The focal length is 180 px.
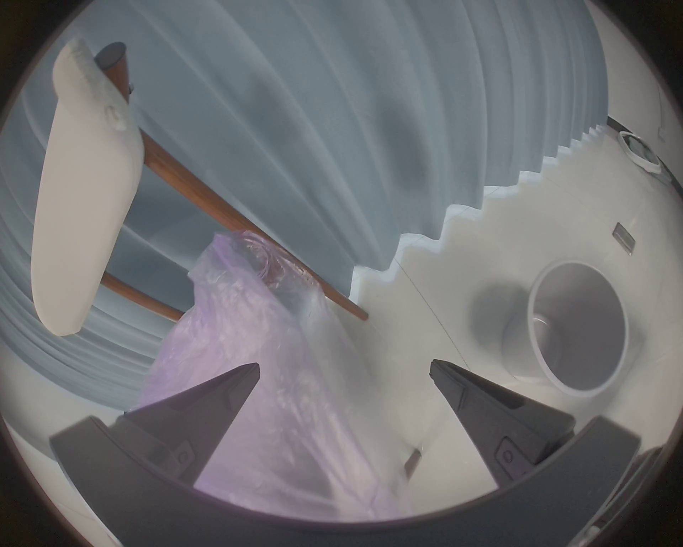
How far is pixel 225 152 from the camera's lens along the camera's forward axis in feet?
0.79

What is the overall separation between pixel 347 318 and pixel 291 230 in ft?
1.16

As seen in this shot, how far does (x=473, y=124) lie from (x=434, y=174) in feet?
0.62

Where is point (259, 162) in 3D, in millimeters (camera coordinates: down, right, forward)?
(-206, -153, 290)

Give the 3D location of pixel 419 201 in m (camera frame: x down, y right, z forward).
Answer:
(-0.190, 0.204, 0.440)

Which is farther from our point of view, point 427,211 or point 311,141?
point 427,211

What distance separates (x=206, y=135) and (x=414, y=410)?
715 mm

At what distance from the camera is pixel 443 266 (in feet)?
1.77

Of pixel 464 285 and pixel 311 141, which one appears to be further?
pixel 464 285

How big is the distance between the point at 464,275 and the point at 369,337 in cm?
34.7

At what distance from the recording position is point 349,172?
345mm

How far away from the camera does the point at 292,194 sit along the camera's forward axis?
36.1 cm

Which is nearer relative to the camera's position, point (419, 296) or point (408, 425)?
point (408, 425)

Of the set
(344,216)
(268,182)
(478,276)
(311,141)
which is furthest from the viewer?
(478,276)

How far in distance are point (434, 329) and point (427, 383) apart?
5.70 inches

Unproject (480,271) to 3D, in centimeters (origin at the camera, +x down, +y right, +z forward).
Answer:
(-0.8, 41.9, 47.8)

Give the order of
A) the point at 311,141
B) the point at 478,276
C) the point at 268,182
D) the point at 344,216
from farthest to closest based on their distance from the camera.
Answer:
the point at 478,276 → the point at 344,216 → the point at 268,182 → the point at 311,141

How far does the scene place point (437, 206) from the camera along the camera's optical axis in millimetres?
448

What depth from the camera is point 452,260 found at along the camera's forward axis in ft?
1.76

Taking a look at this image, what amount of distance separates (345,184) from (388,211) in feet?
0.65

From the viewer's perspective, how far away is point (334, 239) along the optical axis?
472mm

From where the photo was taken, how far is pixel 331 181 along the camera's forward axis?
1.054 feet

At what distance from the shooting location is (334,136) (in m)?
0.29
